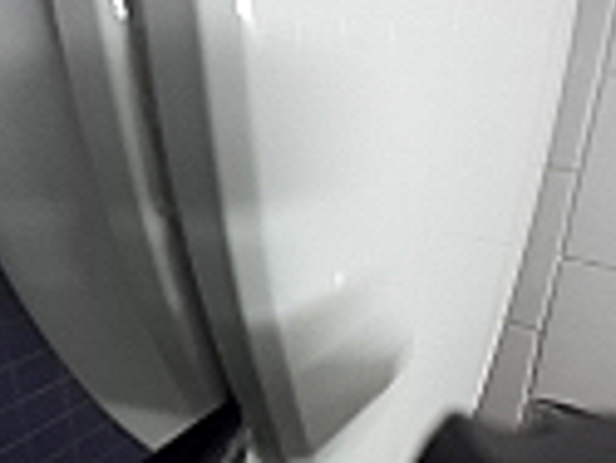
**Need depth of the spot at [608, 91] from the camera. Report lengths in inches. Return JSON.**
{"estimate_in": 17.6}

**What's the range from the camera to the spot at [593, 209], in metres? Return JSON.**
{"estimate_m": 0.453}

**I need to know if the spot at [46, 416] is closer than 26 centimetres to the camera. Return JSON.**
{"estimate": false}

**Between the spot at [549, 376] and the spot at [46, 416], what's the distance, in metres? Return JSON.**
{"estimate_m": 0.623}

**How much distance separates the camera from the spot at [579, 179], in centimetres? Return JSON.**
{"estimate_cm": 45.4}

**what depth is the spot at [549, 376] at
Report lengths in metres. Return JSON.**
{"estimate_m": 0.500}

